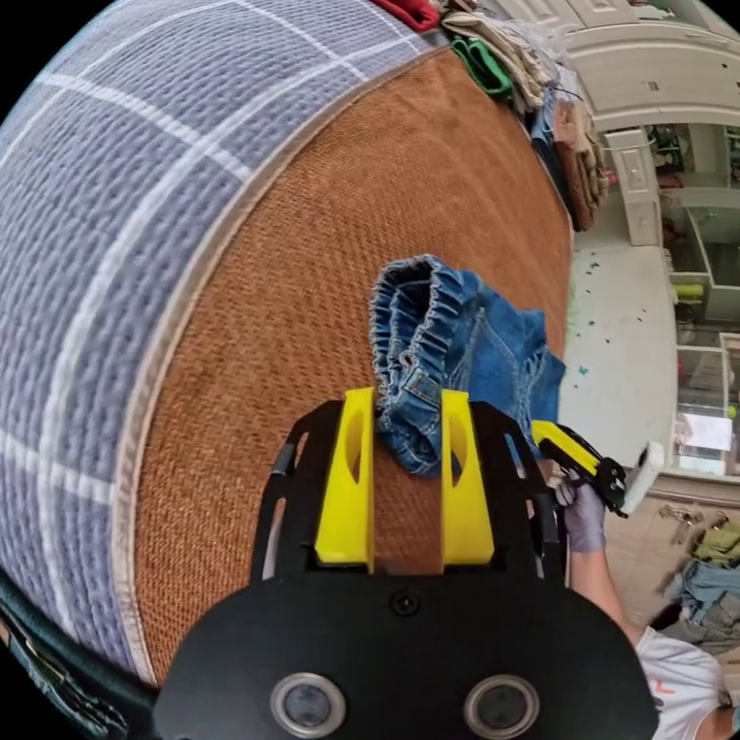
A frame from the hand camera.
Check which of the spot at (287, 414) and the spot at (503, 159) is farther from the camera. -> The spot at (503, 159)
Check whether the distance from the camera to the spot at (205, 200) exceeds 7.1 centimeters. (yes/no) -> Yes
Can you tell how far the spot at (585, 381) is from the camera? No need to be exact. -> Approximately 136 centimeters
Is the spot at (311, 531) or the spot at (462, 148) the nearer one? -> The spot at (311, 531)
What's the spatial distance between the spot at (503, 159) and the spot at (555, 206)? No need to be exact. -> Approximately 35 centimeters
